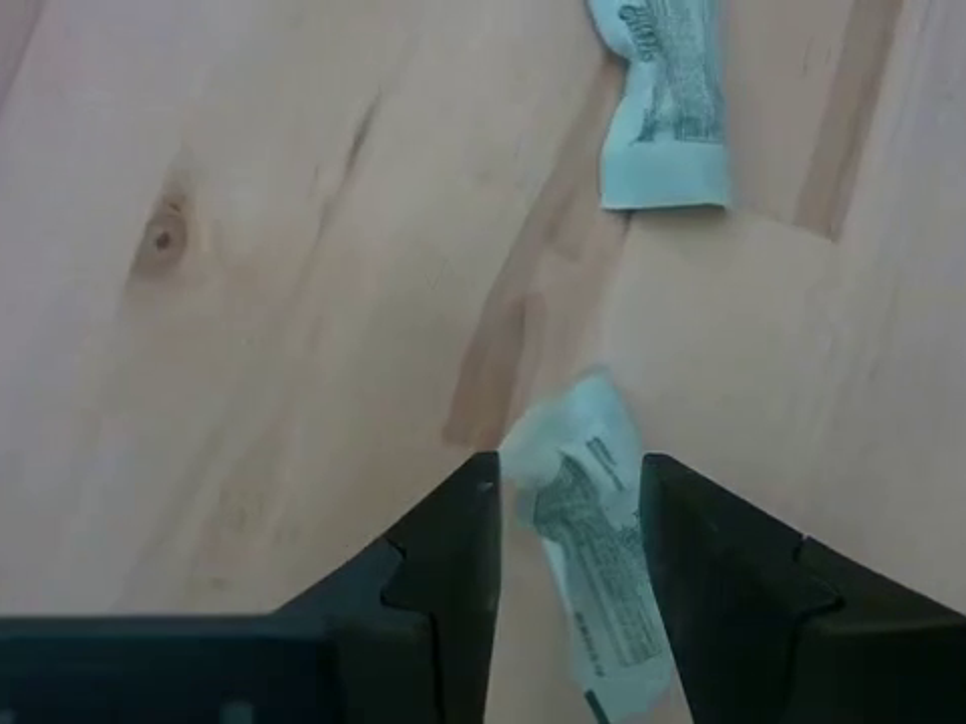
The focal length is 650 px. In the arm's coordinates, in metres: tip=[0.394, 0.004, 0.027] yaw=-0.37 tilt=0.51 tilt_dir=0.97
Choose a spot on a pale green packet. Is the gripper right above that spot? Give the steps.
Pale green packet: at (584, 527)
Going straight down, the gripper lands at: (559, 479)
Offset right in the image ≈ 0.005 m
Offset up in the image ≈ -0.009 m
Image right, in the arm's axes = (cos(yaw), sin(yaw)) = (cos(-0.37), sin(-0.37)) = (0.932, -0.362)
Image up, in the arm's axes = (-sin(yaw), cos(yaw)) = (0.362, 0.932)
Move = offset right * image right + offset up * image up = 0.005 * (0.932, -0.362) + (-0.009) * (0.362, 0.932) = (0.001, -0.010) m
New position = tip + move = (0.394, 0.004) + (0.001, -0.010) = (0.395, -0.006) m
Distance to move = sqrt(0.001^2 + (-0.010)^2) = 0.010 m
Lined up (within 0.02 m)? 0.010 < 0.02, so yes
